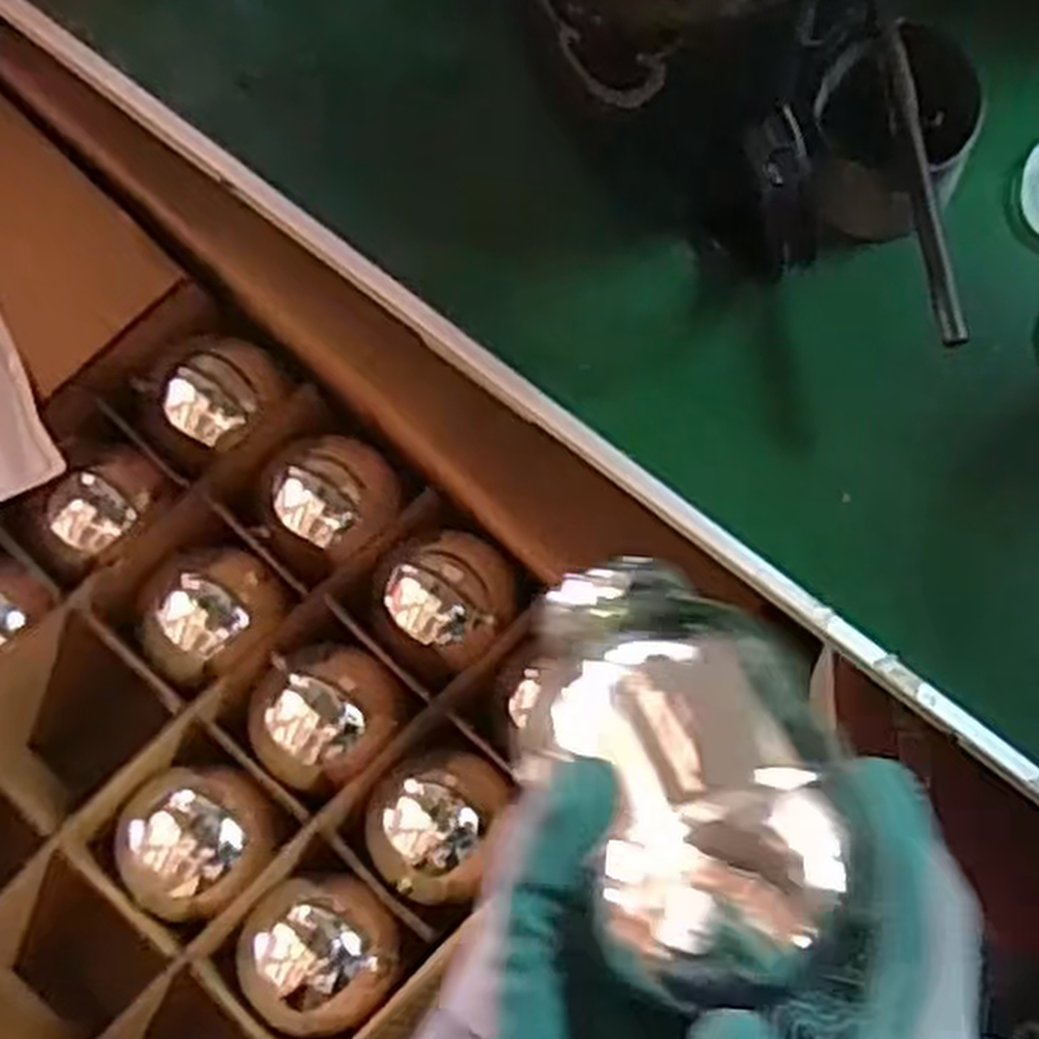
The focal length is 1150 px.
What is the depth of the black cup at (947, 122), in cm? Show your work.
Edges: (900, 23), (899, 241)
Real size ≈ 9.8 cm
Apparent size = sqrt((900 - 899)^2 + (241 - 23)^2) = 218 px
Distance from the camera = focal length * real size / apparent size = 1150 * 9.8 / 218 = 51.7 cm
